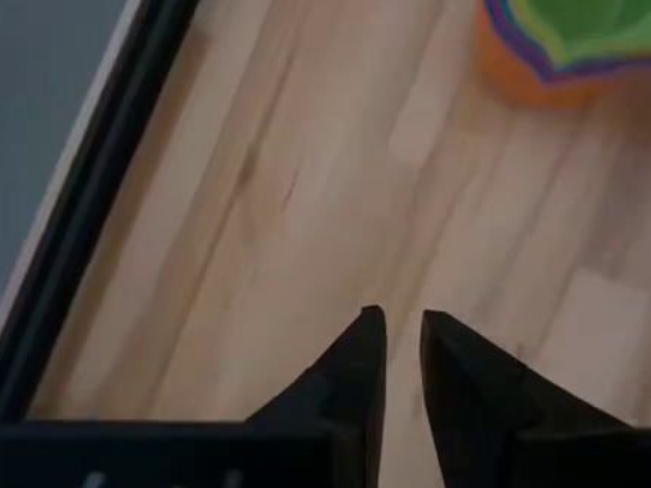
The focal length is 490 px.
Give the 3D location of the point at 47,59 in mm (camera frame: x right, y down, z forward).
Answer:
(-705, -471, 1294)

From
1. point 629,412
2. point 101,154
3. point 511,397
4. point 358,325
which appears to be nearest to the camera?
point 511,397

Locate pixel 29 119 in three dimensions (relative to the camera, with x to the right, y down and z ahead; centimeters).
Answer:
(-74.8, -31.7, 129.2)

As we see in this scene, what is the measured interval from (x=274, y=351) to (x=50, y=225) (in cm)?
13.8

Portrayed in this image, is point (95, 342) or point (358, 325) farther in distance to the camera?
point (95, 342)

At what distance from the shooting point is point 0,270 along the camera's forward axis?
4.040ft

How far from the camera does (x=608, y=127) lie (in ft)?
0.802

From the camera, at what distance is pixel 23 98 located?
1300 millimetres

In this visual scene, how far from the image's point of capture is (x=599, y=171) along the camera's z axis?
0.244 meters

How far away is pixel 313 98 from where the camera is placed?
0.885 ft

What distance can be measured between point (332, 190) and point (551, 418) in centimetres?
21.6

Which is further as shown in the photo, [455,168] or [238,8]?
[238,8]

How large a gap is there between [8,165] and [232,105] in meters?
1.265

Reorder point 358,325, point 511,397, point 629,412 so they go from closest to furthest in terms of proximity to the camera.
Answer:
point 511,397
point 358,325
point 629,412

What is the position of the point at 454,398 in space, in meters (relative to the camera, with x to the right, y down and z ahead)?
(0.021, 0.026, 0.078)

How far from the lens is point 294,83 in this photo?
27.2 cm

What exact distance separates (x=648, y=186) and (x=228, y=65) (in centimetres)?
23.7

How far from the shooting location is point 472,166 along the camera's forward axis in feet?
0.837

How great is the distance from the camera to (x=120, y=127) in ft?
0.895

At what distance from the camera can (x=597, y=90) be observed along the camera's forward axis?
246mm

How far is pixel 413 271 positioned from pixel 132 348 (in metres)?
0.163

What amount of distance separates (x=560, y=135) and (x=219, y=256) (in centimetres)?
19.6

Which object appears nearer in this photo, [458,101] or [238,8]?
[458,101]
